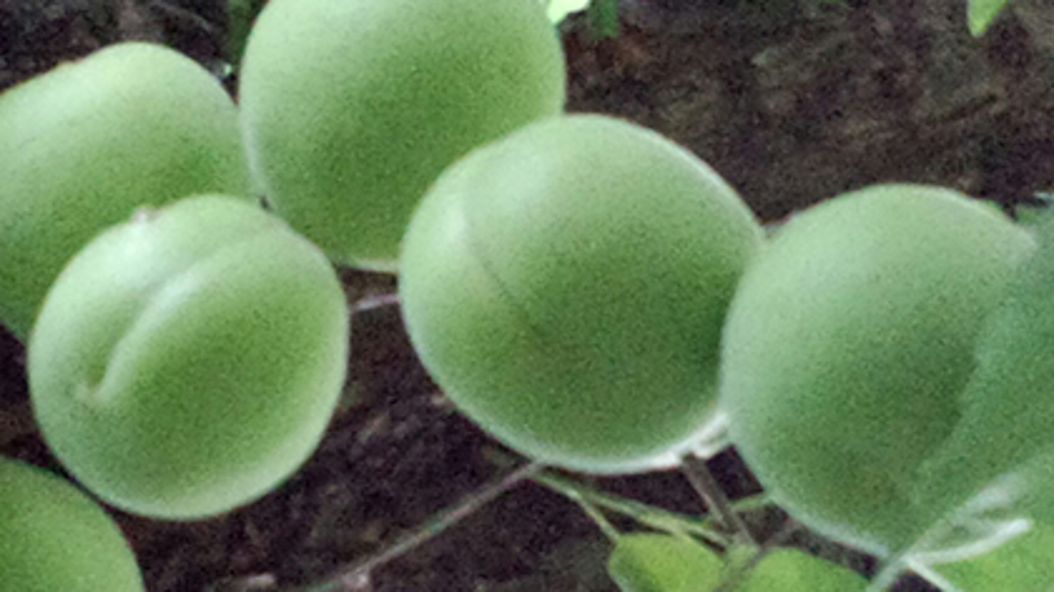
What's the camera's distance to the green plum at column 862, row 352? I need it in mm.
222mm

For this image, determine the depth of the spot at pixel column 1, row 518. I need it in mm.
294mm

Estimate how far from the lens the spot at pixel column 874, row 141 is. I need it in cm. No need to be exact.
33cm

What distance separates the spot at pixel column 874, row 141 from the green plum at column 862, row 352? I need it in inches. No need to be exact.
5in

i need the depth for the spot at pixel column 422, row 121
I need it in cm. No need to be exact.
26cm

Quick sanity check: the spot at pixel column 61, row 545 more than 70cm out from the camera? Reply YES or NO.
NO

